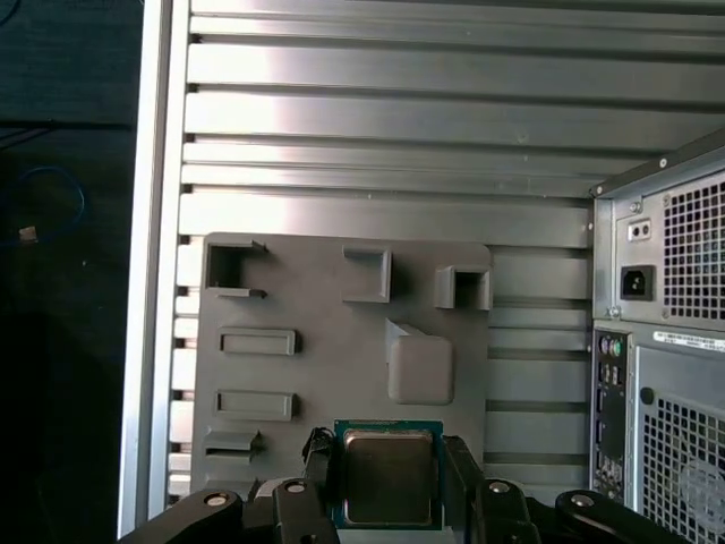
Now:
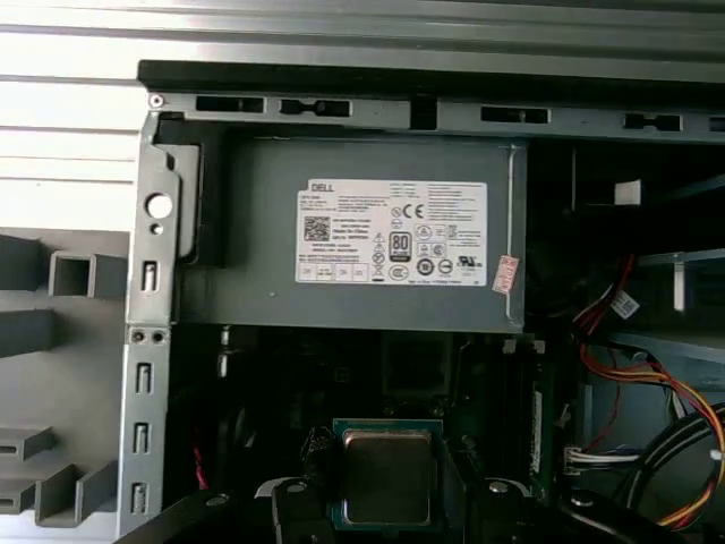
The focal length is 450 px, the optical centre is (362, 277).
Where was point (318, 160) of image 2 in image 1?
out of view
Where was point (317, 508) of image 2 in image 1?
on the gripper
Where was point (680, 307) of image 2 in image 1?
out of view
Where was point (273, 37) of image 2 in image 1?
[606, 53]
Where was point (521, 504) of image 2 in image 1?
on the gripper
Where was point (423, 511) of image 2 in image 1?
moved
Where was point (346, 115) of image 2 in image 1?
out of view
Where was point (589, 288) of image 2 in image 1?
out of view
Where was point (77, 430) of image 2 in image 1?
hidden
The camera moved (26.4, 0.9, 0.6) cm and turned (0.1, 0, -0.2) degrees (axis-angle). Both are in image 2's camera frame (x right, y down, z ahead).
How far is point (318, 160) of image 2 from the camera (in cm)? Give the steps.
In image 1: out of view, so can't triangulate
Estimated depth ~ 18.4 cm
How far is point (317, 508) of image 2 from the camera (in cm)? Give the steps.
In image 1: it moves with the camera, so can't triangulate
Estimated depth ~ 9.6 cm
